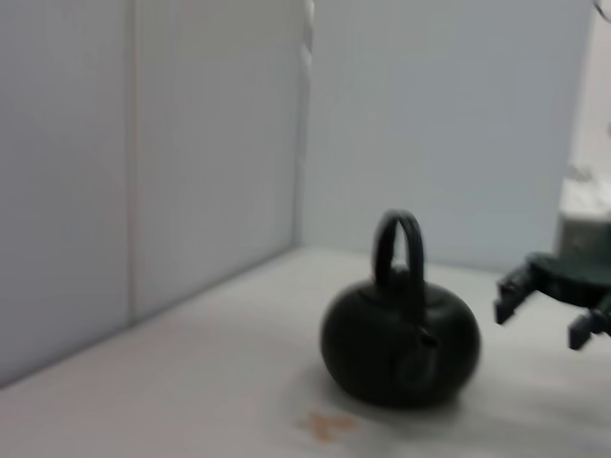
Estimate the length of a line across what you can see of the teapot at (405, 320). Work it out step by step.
Actual size ~ 11.4 cm
Opposite edges: (350, 287), (476, 362)
Size in the image = sqrt((476 - 350)**2 + (362 - 287)**2) = 147 px
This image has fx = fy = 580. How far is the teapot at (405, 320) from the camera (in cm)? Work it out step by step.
Depth = focal length * actual size / size in the image = 580 * 11.4 / 147 = 45.0 cm
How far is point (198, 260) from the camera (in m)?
0.723
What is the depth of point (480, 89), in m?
0.811
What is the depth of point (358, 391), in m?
0.461
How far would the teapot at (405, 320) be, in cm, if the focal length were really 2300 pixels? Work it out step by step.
Depth = focal length * actual size / size in the image = 2300 * 11.4 / 147 = 178.4 cm
